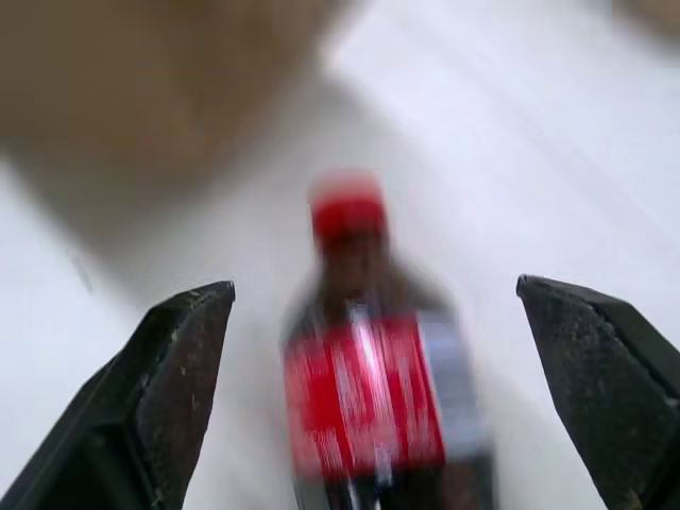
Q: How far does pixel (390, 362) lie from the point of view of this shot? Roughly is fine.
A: 4 in
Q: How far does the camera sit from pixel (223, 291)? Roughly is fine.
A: 4 in
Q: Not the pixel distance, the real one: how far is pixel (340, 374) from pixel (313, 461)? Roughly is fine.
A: 1 in
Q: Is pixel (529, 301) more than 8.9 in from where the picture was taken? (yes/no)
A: no
